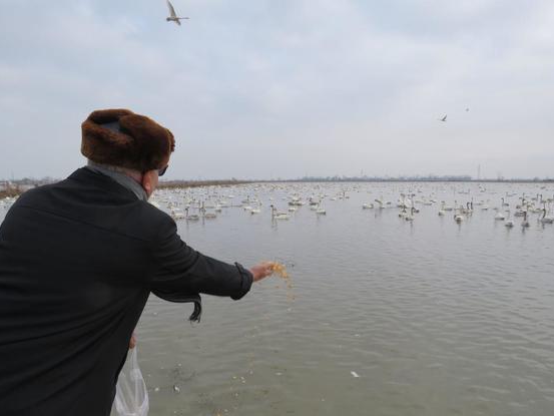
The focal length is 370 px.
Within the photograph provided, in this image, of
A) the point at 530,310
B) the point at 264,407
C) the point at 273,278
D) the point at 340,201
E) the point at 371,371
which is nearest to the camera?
the point at 264,407

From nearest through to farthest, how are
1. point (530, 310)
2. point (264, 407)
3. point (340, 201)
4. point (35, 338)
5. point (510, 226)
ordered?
point (35, 338) → point (264, 407) → point (530, 310) → point (510, 226) → point (340, 201)

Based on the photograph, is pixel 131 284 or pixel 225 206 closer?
pixel 131 284

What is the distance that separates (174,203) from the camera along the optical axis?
43.1 metres

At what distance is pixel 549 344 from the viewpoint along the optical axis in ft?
24.7

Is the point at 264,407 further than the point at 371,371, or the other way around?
the point at 371,371

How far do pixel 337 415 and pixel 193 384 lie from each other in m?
2.30

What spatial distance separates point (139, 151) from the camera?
1870mm

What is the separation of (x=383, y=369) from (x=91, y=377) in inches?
227

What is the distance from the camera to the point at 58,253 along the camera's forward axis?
1.59 m

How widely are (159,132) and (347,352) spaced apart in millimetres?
6364

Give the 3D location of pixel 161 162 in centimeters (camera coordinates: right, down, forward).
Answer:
(-62, -24, 200)

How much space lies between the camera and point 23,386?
1546 millimetres

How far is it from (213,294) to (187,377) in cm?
483

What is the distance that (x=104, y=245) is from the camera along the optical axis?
163 centimetres

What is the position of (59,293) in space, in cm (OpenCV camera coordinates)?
(-95, 37, 161)

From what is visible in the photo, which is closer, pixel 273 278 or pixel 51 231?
pixel 51 231

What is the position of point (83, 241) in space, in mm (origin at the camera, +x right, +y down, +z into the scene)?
(-845, 144, 1614)

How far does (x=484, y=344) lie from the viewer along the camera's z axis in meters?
7.46

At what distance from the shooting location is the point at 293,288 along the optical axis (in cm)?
1095

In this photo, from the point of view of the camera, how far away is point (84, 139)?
72.8 inches

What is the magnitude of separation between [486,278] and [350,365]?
8073 mm

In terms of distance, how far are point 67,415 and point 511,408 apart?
243 inches
